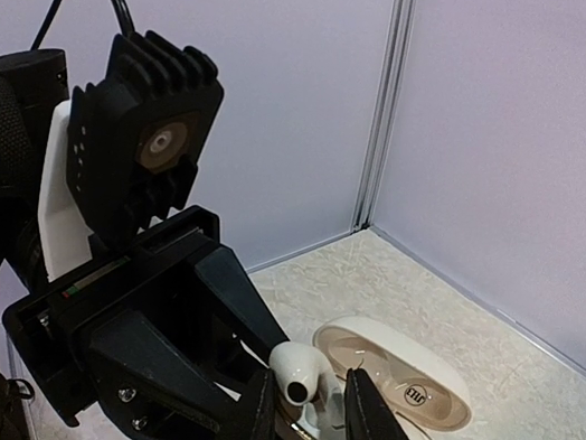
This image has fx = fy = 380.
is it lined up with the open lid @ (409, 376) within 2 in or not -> yes
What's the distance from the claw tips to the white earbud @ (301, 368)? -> around 0.006 m
